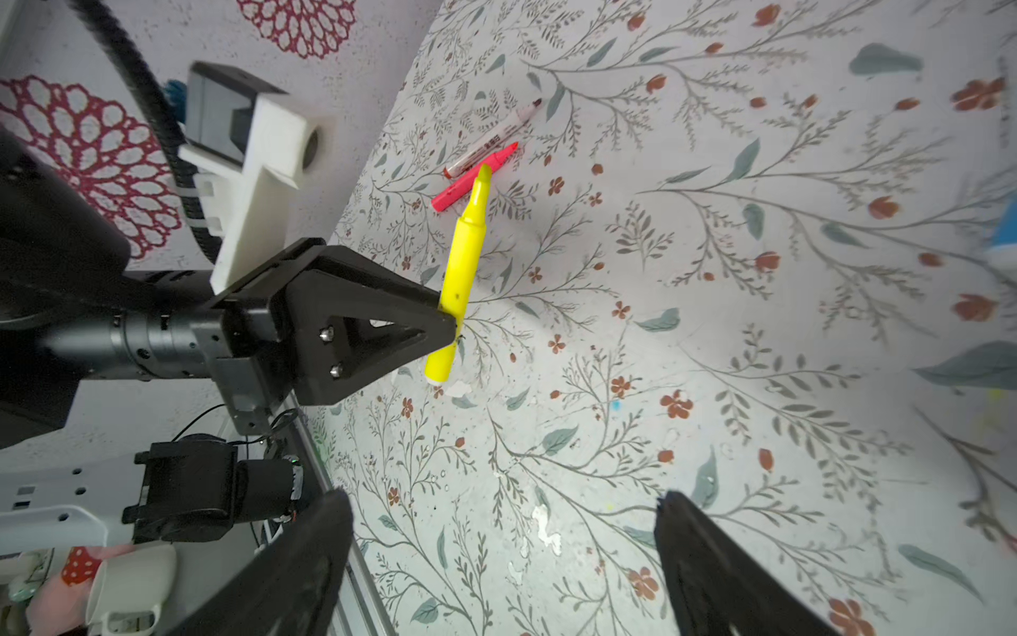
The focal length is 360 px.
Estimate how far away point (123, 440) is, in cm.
57.9
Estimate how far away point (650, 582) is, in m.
0.201
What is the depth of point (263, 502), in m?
0.386
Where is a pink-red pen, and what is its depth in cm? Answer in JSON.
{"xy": [439, 204], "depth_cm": 40.5}
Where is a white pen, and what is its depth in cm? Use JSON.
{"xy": [506, 129], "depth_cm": 36.7}
